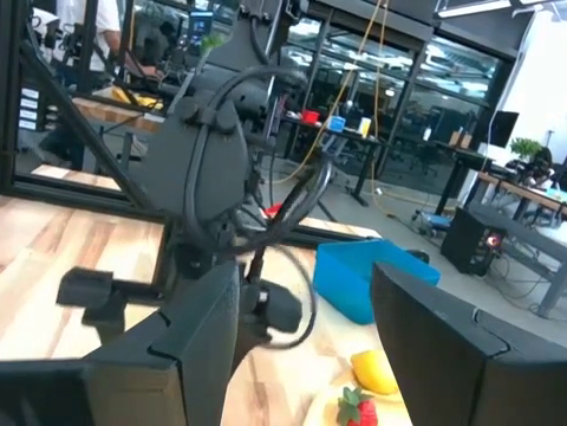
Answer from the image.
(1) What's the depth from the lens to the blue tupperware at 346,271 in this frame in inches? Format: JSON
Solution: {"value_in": 20.9}
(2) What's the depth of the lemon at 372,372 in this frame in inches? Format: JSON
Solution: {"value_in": 15.9}
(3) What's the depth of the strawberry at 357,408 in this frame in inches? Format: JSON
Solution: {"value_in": 13.4}
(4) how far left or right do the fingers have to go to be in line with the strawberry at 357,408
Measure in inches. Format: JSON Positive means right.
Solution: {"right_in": 2.4}
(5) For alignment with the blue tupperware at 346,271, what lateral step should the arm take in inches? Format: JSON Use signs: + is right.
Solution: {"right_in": 3.3}
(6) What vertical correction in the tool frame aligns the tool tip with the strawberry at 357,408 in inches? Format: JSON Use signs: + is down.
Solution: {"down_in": 8.9}
